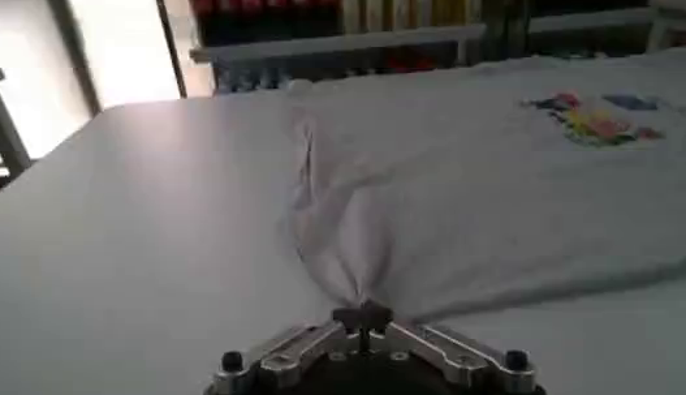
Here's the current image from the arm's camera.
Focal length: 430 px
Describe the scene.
A robot gripper pinches the edge of a white garment spread on a pale table. The fabric has a colourful print on the right and is bunched up near the gripper. Behind the table are shelves filled with items, and bright light comes in at the left.
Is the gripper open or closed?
Closed, pinching fabric.
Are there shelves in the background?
Yes, there are shelves behind the table.
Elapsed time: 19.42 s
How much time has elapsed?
The elapsed time is 19.42 s.
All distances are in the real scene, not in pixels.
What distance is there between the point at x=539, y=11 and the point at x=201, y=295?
approx. 55.2 in
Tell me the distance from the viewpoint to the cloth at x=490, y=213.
approx. 11.9 in
